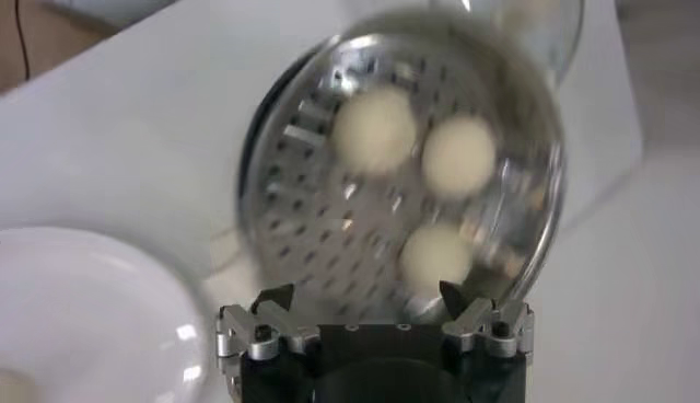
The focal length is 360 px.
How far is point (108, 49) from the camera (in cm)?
37.1
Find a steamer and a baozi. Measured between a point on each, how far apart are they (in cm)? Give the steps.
Steamer: at (273, 164), depth ≈ 30.9 cm
Baozi: at (374, 128), depth ≈ 30.1 cm
Gap in the image plane ≈ 9.0 cm
Depth gap = 30.9 - 30.1 = 0.8 cm
Distance = sqrt(gap in the image plane^2 + depth gap^2) = sqrt(9.0^2 + 0.8^2) = 9.0 cm
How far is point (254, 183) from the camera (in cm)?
29.0
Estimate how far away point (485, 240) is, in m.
0.400
